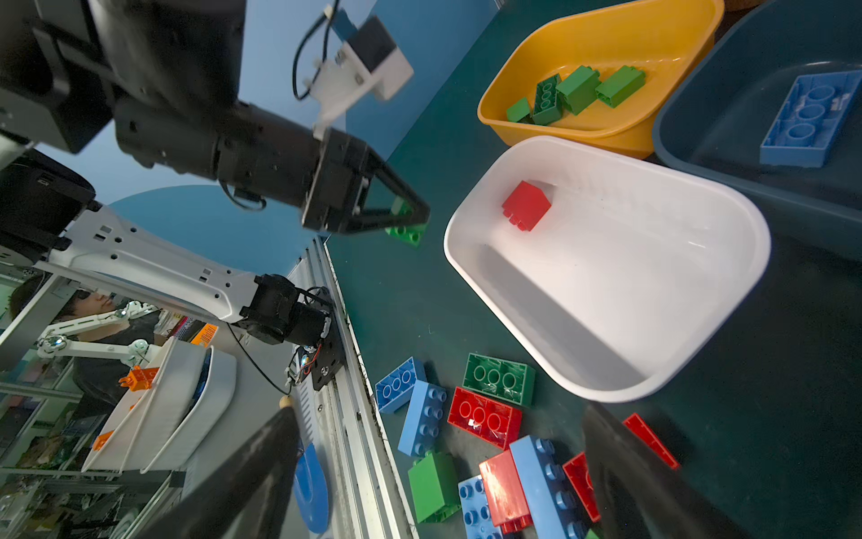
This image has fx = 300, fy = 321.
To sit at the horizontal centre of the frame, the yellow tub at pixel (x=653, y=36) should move left.
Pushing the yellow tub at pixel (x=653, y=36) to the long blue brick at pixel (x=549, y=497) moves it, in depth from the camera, closer
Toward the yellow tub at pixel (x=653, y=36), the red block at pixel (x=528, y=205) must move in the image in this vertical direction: up.
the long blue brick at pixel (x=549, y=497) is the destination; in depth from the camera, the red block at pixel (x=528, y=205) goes closer
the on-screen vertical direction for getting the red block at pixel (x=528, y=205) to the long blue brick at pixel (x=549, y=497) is down
